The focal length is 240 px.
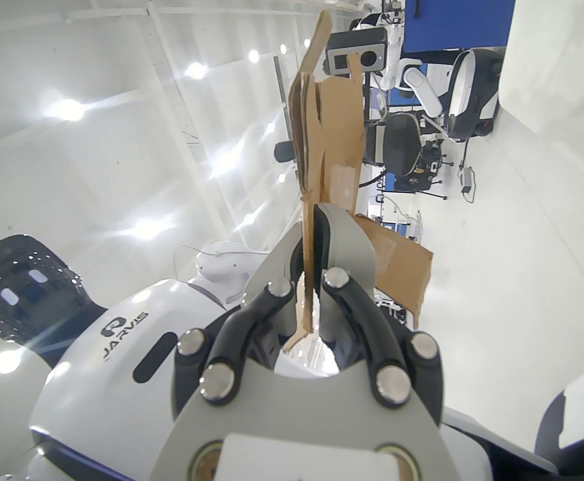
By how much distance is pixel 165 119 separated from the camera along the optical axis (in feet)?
12.200

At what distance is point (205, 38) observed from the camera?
3.980 meters

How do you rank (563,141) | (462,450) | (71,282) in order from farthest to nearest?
(71,282), (462,450), (563,141)

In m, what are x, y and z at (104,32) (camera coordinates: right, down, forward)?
(-2.462, -2.688, 2.707)

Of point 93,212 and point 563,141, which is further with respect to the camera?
point 93,212

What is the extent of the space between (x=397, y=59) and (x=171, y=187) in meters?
3.735

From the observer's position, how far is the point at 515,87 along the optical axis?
0.350 metres

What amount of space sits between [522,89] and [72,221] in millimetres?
4096

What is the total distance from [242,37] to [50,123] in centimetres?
407.1

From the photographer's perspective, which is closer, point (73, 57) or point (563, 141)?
point (563, 141)

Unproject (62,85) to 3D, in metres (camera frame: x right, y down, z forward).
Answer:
(-2.732, -1.816, 2.525)

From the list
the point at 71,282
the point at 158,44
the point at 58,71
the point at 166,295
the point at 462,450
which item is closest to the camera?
the point at 462,450

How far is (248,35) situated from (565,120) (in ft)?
21.020

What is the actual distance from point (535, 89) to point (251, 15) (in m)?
6.611

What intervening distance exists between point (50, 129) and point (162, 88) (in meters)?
1.701

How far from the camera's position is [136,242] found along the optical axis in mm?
3695

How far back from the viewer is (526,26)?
30.5 cm

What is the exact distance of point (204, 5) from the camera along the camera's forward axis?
3.856 m

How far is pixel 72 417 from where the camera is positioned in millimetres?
278

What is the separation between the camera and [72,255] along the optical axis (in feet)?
9.888

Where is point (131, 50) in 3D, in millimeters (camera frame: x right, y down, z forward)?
(-2288, -2691, 3043)

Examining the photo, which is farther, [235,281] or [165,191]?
[165,191]

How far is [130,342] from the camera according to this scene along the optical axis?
0.323m
